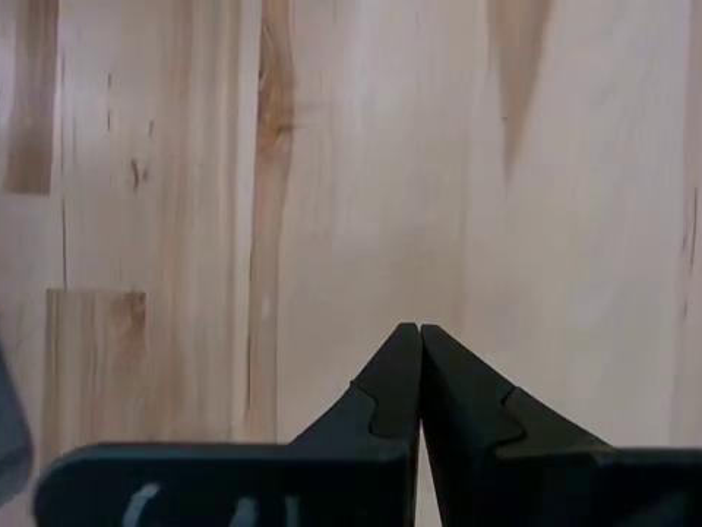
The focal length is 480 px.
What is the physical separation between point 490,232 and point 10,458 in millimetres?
230

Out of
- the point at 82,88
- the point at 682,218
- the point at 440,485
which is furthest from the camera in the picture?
the point at 82,88

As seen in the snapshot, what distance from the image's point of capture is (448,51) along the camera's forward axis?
0.199 m

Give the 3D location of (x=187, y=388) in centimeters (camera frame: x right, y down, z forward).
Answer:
(-7.0, 5.4, 20.9)

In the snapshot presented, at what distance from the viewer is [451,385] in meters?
0.076

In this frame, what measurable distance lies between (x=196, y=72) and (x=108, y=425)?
0.158 m

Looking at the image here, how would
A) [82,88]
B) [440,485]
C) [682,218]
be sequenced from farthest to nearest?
[82,88], [682,218], [440,485]

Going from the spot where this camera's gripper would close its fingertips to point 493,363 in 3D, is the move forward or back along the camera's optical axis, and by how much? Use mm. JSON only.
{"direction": "forward", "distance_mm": 90}

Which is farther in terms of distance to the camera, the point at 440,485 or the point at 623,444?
the point at 623,444

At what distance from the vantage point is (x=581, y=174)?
7.68 inches

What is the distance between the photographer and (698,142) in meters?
0.191

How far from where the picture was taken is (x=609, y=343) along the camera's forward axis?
0.638 feet

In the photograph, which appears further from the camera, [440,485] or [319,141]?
[319,141]

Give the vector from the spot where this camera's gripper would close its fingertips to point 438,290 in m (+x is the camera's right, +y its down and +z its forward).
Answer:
(0.020, -0.009, 0.092)

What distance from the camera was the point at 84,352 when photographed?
0.700 feet

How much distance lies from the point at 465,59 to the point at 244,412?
0.585 ft

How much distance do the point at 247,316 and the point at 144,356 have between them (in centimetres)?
4.9

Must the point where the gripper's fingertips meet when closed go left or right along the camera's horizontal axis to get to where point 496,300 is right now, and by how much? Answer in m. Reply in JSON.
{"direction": "right", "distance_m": 0.045}

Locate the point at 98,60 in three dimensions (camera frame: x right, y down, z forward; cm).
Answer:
(-10.9, -8.8, 21.2)

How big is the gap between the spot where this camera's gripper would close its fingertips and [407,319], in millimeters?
93

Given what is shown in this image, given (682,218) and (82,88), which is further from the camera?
(82,88)

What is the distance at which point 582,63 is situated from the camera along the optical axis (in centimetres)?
19.5

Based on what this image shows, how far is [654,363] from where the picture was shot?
193 mm

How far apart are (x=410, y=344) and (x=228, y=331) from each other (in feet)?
0.435

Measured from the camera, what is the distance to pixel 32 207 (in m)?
0.215

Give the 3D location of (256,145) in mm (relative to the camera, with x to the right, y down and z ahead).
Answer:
(-40, -50, 207)

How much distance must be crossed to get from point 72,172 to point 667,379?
272mm
